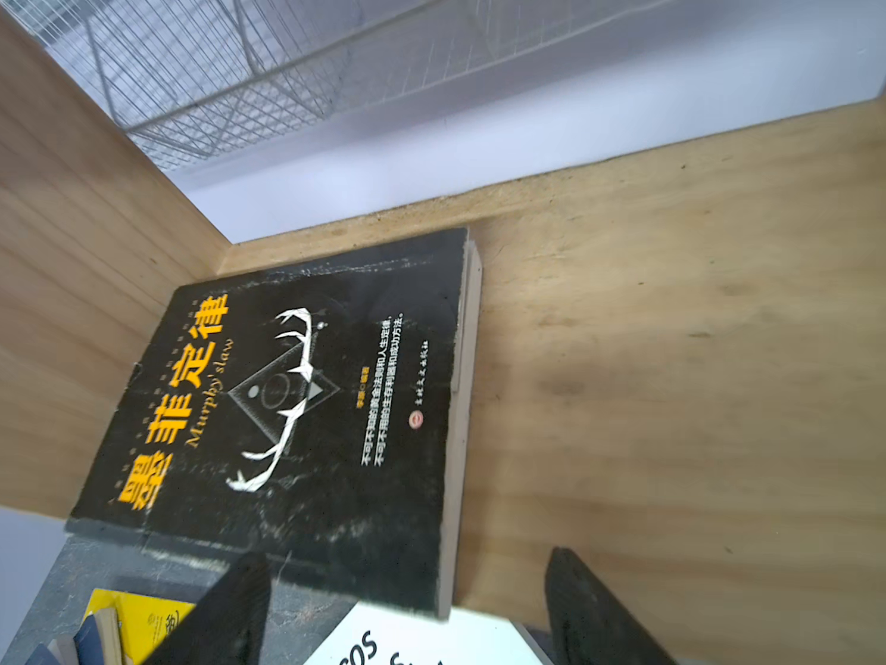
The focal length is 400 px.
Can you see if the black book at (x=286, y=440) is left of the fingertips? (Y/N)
Y
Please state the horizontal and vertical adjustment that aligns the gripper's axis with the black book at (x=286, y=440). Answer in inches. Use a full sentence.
Aligning the claw with the black book at (x=286, y=440) in the end effector's frame takes 2.0 in to the left and 1.1 in down.
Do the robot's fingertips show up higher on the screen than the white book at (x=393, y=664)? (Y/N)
Y.
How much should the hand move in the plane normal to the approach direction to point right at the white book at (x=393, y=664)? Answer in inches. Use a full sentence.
The sideways and vertical offset from the gripper's axis to the white book at (x=393, y=664) is 0.3 in to the left and 9.2 in down.
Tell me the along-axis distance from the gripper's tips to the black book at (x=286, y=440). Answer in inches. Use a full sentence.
The black book at (x=286, y=440) lies ahead of the gripper tips, along the gripper axis, by 3.1 in.
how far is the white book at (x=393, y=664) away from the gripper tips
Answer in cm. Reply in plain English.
Straight-line range from the fingertips to the white book at (x=393, y=664): 25.3 cm.
